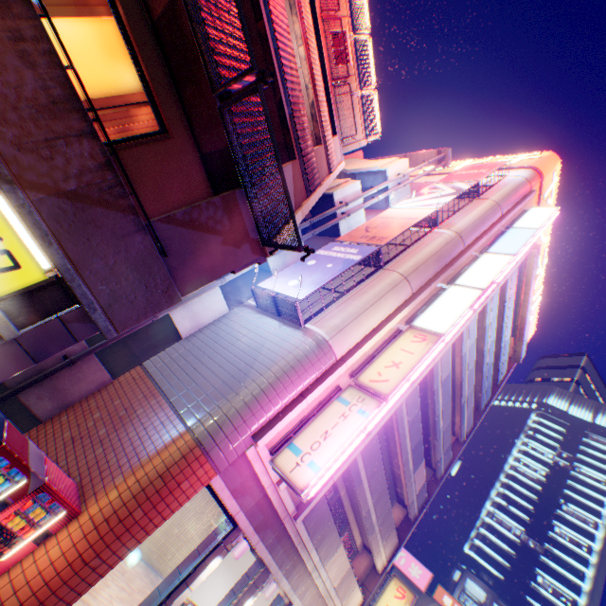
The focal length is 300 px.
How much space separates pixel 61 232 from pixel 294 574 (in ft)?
43.0

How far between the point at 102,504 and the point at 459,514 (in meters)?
60.4

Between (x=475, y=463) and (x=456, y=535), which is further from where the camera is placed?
(x=475, y=463)

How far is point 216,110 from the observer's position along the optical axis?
496cm

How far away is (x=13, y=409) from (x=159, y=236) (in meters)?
10.2

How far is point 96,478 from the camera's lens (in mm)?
6871

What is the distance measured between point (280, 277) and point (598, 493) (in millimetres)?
66562

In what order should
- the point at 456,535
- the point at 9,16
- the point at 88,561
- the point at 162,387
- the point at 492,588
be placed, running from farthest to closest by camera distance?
the point at 456,535, the point at 492,588, the point at 162,387, the point at 88,561, the point at 9,16

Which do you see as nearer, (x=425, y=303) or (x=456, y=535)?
(x=425, y=303)

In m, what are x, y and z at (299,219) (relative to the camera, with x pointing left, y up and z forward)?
(0.09, 2.15, 7.78)

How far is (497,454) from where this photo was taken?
5591 centimetres

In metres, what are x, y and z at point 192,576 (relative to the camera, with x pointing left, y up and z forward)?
(2.90, -7.18, 7.96)

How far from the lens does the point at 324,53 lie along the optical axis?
1312 cm

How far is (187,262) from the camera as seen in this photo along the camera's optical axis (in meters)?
5.12

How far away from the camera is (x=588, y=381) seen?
243ft

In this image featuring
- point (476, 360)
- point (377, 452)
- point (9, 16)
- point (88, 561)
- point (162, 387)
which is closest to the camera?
point (9, 16)

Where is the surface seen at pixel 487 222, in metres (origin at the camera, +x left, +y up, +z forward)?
(-9.37, 4.12, 15.42)

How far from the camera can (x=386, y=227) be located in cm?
1378

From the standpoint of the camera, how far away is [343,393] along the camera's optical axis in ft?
31.2

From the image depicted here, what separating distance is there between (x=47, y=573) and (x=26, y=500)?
1.47 m

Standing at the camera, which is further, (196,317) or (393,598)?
(393,598)

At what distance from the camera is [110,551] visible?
6.14m

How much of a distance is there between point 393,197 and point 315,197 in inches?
408
